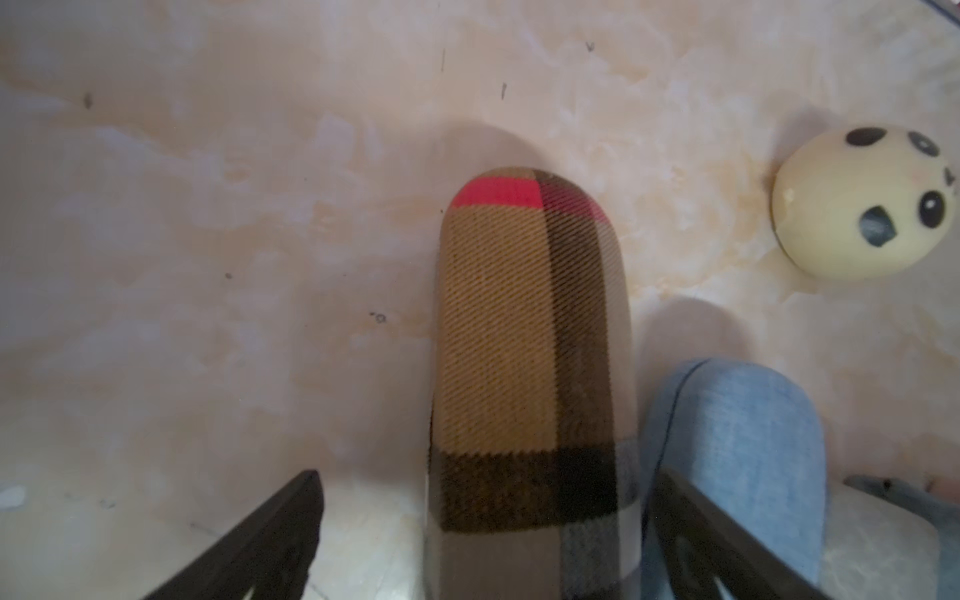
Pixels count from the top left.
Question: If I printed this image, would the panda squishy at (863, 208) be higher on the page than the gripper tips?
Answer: Yes.

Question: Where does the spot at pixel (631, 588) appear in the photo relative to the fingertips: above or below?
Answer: In the photo, the spot at pixel (631, 588) is below the fingertips.

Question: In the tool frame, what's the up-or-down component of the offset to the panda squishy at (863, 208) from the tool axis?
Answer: Nudge it 5.6cm up.

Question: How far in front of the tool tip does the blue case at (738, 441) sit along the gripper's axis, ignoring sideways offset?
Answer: Estimated 1.6cm.

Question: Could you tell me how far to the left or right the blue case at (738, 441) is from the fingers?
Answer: 8.3cm to the right.

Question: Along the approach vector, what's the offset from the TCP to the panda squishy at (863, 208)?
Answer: Close to 7.6cm.

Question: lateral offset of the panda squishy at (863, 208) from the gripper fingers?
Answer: Estimate: 15.5cm to the right.

